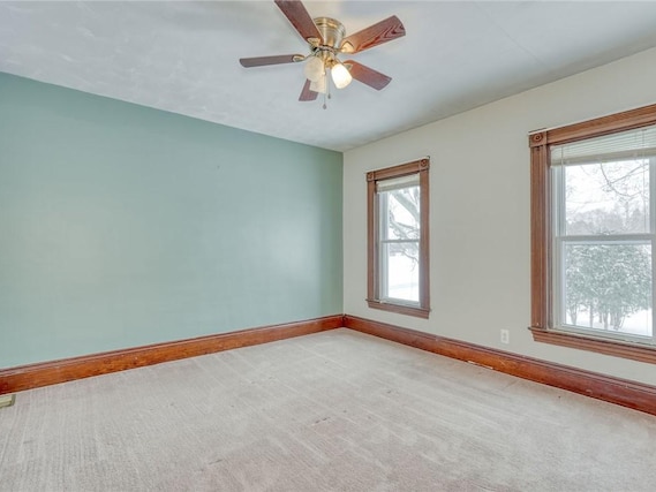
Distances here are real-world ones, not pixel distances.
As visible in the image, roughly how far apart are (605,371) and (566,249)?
0.98 meters

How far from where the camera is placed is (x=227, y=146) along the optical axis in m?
4.03

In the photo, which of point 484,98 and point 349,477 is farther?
point 484,98

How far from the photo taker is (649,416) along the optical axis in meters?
2.25

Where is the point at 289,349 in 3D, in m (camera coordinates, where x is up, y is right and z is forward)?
(-1.19, -0.43, 3.97)

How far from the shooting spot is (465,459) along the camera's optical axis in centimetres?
188

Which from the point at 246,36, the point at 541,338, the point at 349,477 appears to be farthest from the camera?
the point at 541,338

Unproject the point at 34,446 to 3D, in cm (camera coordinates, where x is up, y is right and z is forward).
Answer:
(-118, -172, 211)

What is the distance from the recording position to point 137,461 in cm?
195

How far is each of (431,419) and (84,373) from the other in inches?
118

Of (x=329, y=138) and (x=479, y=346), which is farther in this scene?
(x=329, y=138)

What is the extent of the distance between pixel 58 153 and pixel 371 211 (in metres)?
3.33

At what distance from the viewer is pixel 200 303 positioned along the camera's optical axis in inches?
151

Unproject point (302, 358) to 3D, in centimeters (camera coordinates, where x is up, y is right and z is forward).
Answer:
(-119, -26, 364)

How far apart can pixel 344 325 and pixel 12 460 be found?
3622mm

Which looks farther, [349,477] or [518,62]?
[518,62]

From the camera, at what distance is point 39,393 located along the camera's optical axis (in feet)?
9.40

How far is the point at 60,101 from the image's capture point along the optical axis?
122 inches

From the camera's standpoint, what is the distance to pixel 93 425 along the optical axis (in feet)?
7.67

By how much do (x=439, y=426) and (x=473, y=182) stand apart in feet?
7.56

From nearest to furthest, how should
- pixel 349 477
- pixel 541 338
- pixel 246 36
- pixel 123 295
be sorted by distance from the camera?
pixel 349 477, pixel 246 36, pixel 541 338, pixel 123 295

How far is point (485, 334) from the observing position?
3.29 metres

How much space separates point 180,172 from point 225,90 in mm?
1084
